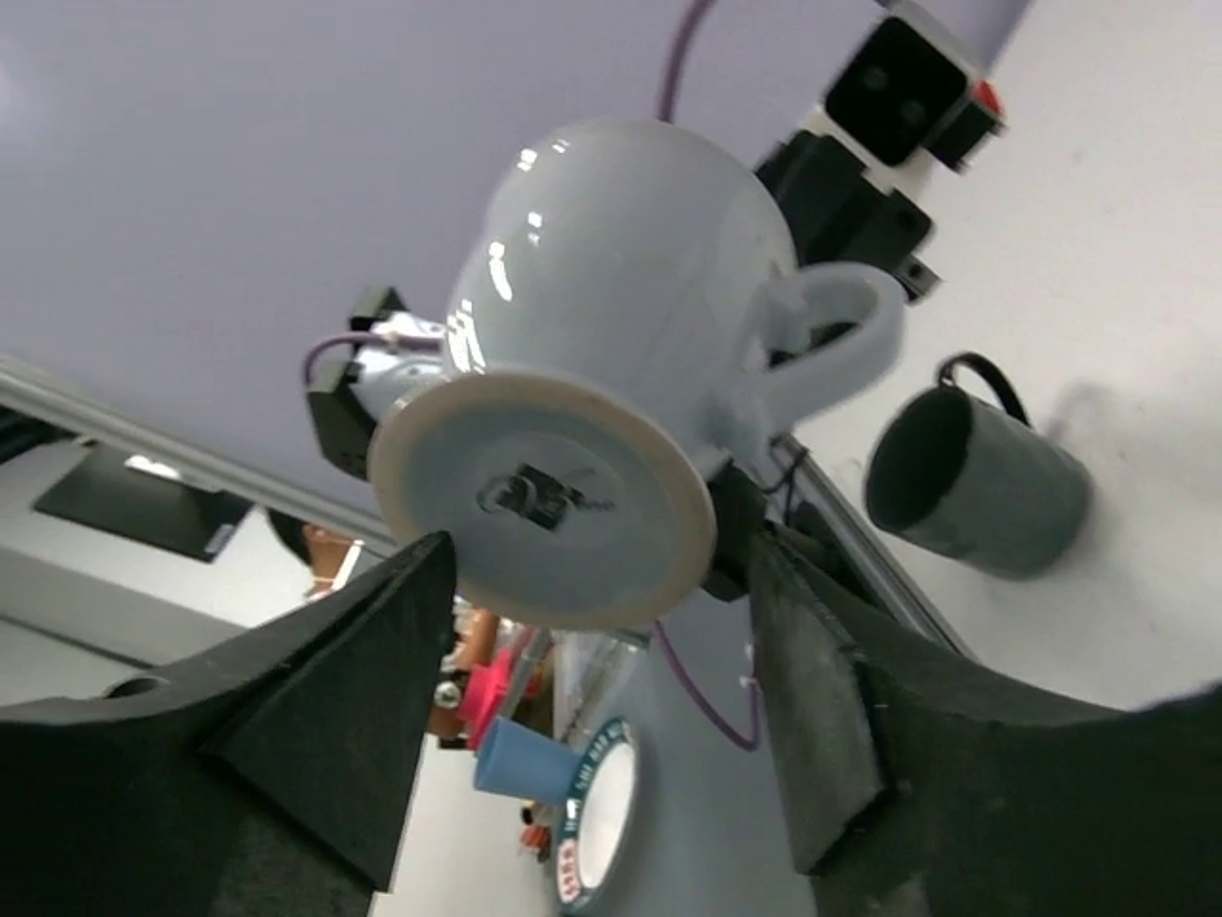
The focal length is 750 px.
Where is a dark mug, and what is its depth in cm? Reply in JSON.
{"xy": [965, 482], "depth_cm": 37.8}
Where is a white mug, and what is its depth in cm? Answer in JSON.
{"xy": [631, 287], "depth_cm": 14.7}
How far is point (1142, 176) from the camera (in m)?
0.467
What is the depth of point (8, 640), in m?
3.085
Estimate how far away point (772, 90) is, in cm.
75.1
